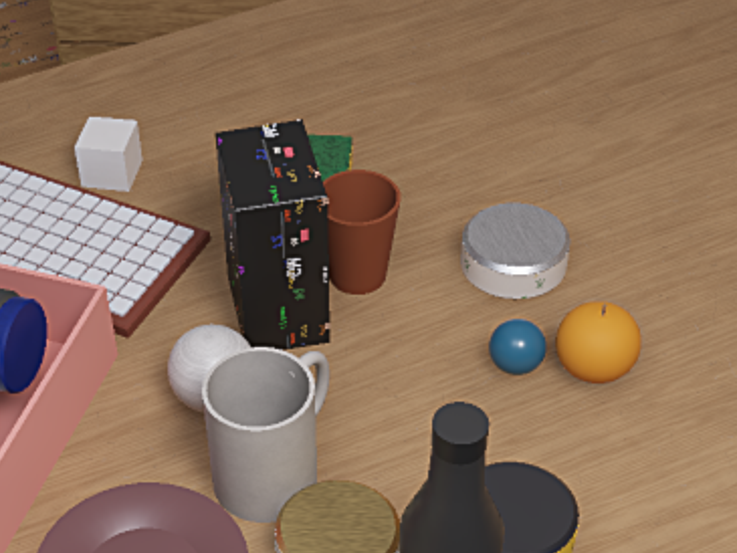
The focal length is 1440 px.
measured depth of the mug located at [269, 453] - 957 mm
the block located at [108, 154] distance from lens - 1246 mm
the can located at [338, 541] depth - 955 mm
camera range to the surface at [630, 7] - 1473 mm
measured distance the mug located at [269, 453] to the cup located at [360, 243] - 231 mm
